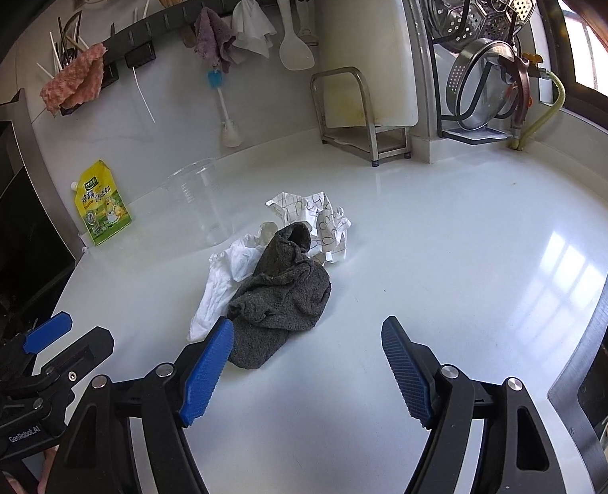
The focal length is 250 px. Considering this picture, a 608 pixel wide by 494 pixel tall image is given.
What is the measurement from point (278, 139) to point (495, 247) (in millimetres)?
480

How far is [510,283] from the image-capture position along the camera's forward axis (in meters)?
0.15

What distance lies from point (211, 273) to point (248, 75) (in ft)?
1.53

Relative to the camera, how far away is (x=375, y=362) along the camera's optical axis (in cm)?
13.6

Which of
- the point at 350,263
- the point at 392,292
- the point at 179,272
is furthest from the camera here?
the point at 179,272

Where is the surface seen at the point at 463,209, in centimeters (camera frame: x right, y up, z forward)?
(18.4, 4.7, 23.8)

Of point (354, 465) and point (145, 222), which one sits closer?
point (354, 465)

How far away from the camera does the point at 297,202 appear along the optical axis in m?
0.19

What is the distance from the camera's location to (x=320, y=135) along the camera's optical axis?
21.19 inches

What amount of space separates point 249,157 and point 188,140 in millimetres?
145

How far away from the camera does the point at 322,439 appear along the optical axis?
0.10 meters

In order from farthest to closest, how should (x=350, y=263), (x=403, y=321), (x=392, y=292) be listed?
(x=350, y=263) > (x=392, y=292) > (x=403, y=321)

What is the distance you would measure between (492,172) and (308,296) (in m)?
0.37

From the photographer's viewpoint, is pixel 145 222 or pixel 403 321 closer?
pixel 403 321

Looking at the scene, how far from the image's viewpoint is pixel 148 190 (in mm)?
474

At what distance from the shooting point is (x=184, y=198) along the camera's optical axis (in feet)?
0.82

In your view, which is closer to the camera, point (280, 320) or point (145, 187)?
point (280, 320)

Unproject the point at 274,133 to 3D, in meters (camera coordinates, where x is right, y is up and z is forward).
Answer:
(-0.066, 0.258, 0.511)

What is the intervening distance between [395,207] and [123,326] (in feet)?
1.11

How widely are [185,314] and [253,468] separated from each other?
15.1 centimetres

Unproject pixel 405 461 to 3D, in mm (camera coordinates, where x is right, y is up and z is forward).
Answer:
(53, -111, 82)

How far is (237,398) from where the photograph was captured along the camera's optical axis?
134mm

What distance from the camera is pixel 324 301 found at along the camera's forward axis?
164 millimetres
